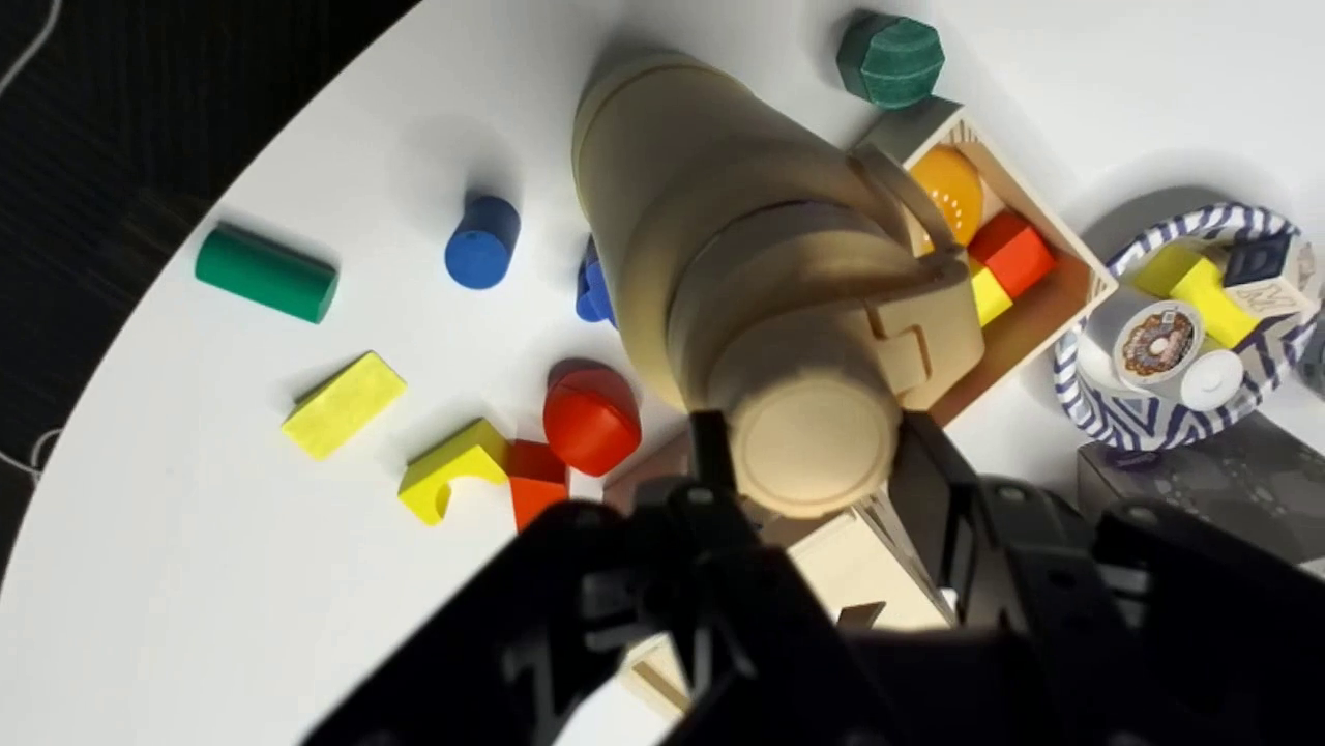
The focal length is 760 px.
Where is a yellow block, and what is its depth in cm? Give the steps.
Location: (345, 405)
Edges: (296, 443), (387, 365)
Span in the image = sqrt((387 - 296)^2 + (443 - 365)^2) = 120 px
Actual span: about 7.1 cm
Depth = focal length * actual span / span in the image = 760 * 7.1 / 120 = 45.0 cm
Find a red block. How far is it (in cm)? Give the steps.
Location: (592, 421)
Edges: (592, 362), (592, 477)
Span in the image = 477 - 362 = 115 px
Actual span: about 6.7 cm
Depth = focal length * actual span / span in the image = 760 * 6.7 / 115 = 44.3 cm
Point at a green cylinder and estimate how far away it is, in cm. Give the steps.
Location: (266, 274)
Edges: (255, 301), (278, 243)
Span in the image = sqrt((278 - 255)^2 + (301 - 243)^2) = 62 px
Actual span: about 3.3 cm
Depth = focal length * actual span / span in the image = 760 * 3.3 / 62 = 40.5 cm
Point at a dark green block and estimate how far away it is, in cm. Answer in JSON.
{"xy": [890, 60], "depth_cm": 34.8}
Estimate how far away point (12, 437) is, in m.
1.352
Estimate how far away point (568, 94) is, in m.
0.385
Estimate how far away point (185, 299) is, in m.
0.421
